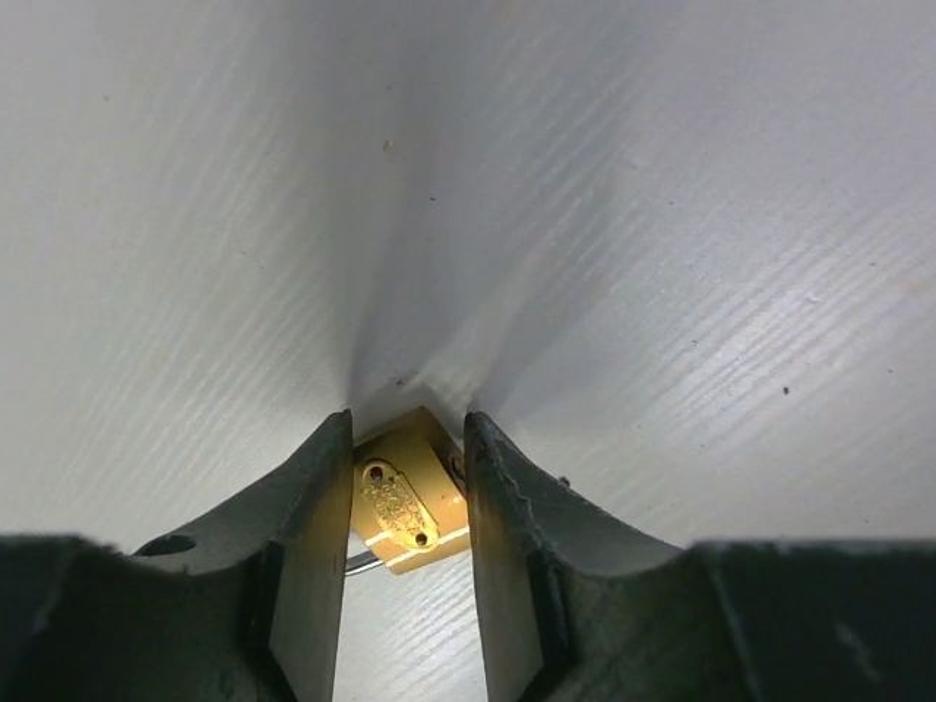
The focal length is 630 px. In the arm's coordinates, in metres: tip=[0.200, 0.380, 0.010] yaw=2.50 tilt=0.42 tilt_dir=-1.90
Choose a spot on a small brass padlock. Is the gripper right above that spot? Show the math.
Small brass padlock: at (411, 522)
Going straight down, the gripper lands at: (408, 424)
Offset right in the image ~ 0.002 m
Offset up in the image ~ -0.025 m
Image right, in the arm's axes = (cos(yaw), sin(yaw)) = (cos(2.50), sin(2.50)) = (-0.801, 0.598)
Image up, in the arm's axes = (-sin(yaw), cos(yaw)) = (-0.598, -0.801)
Move = offset right * image right + offset up * image up = 0.002 * (-0.801, 0.598) + (-0.025) * (-0.598, -0.801) = (0.013, 0.021) m
Target = tip + move = (0.200, 0.380) + (0.013, 0.021) = (0.213, 0.401) m
Distance to move = sqrt(0.013**2 + 0.021**2) = 0.025 m
Lined up (within 0.02 m)? 0.025 >= 0.02, so no
